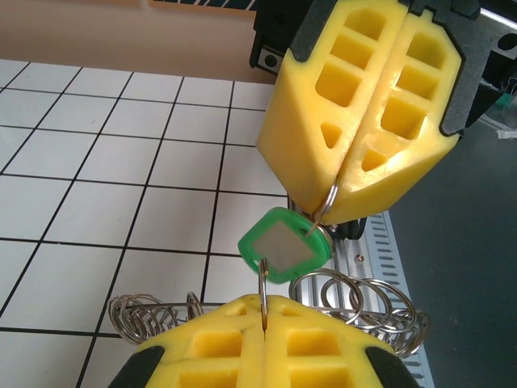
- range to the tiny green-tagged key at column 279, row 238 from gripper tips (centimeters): 2.3
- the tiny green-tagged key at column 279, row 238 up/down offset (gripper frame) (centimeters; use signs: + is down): -2.1
